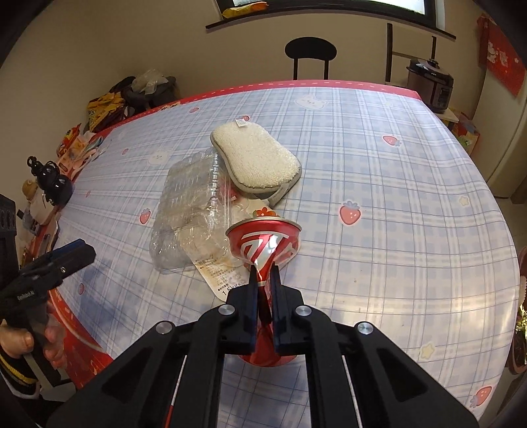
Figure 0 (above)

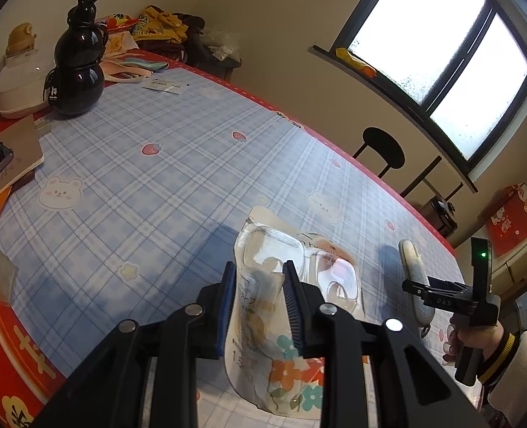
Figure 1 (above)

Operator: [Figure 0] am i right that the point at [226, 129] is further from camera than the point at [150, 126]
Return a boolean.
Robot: False
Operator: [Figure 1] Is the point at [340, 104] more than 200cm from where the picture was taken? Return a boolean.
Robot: False
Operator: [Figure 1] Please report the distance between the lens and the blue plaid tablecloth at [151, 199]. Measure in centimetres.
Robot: Around 23cm.
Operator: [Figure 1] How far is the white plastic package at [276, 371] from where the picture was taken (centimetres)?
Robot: Around 10cm.
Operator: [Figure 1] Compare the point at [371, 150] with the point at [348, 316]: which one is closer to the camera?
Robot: The point at [348, 316].
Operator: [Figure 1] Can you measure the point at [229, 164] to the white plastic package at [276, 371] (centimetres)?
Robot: Around 28cm.
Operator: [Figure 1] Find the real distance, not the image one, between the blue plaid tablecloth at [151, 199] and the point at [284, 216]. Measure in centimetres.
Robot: Around 17cm.
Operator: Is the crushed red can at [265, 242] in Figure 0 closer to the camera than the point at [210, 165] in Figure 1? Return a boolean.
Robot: True
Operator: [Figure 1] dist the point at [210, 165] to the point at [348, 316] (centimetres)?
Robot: Around 28cm.
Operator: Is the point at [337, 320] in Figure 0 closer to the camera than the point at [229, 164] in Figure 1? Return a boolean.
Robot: True
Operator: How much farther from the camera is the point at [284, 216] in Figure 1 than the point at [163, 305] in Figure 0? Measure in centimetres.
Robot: 9cm.
